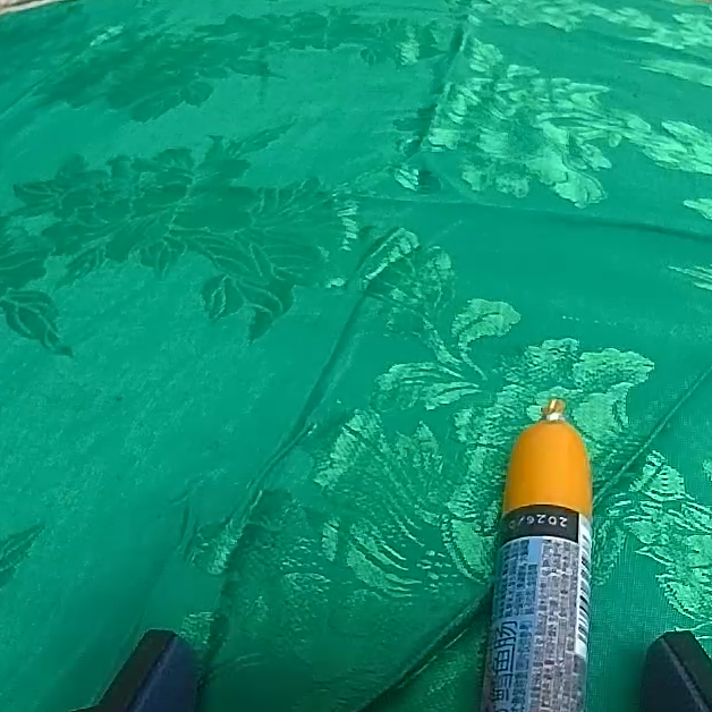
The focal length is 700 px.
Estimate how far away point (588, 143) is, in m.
0.238
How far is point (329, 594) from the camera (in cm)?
13.0
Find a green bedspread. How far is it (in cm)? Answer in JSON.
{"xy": [649, 220], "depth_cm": 20.6}
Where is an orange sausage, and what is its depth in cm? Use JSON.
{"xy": [532, 685], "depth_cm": 10.2}
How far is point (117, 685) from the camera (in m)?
0.093
